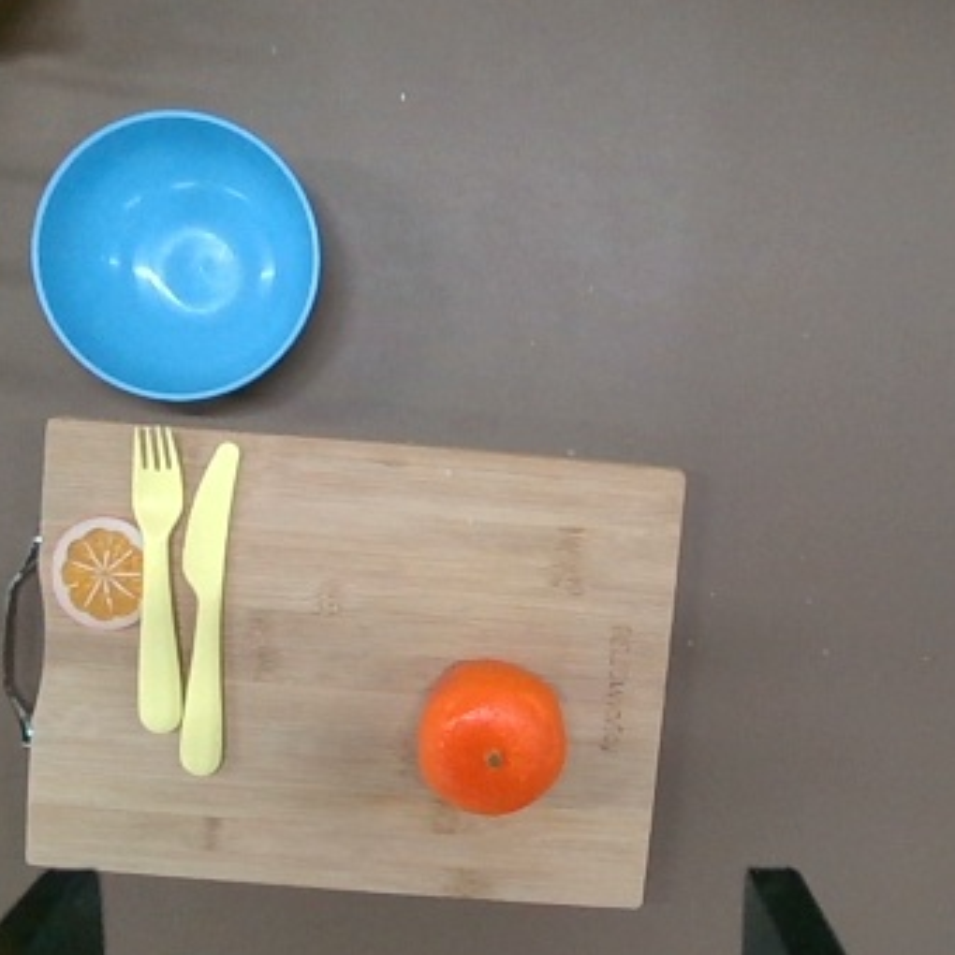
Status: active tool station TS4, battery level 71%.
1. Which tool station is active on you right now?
The active tool station is TS4.
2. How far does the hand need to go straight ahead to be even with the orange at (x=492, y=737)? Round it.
13 inches
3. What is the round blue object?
It is a blue bowl.
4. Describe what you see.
I see a wooden board holding a yellow fork and knife, an orange citrus fruit and what looks like a citrus slice, with a blue bowl beside it on a grayish-brown surface.
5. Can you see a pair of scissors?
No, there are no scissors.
